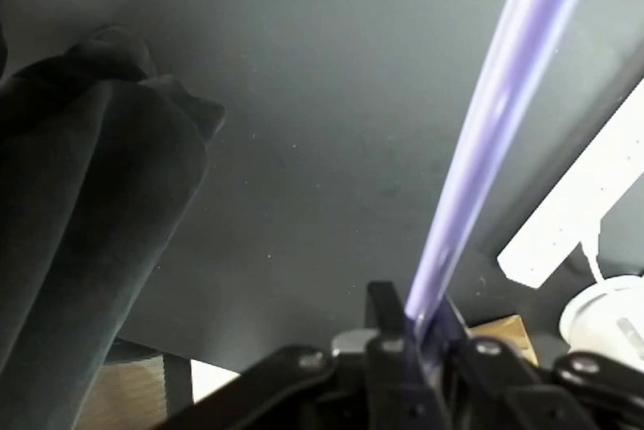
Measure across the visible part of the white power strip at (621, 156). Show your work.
True size ≈ 6.5 cm
Edges: (596, 135), (641, 173)
Size in the image = sqrt((641 - 596)^2 + (173 - 135)^2) = 59 px
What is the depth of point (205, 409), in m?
0.10
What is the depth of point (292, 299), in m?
0.78
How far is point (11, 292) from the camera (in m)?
0.23
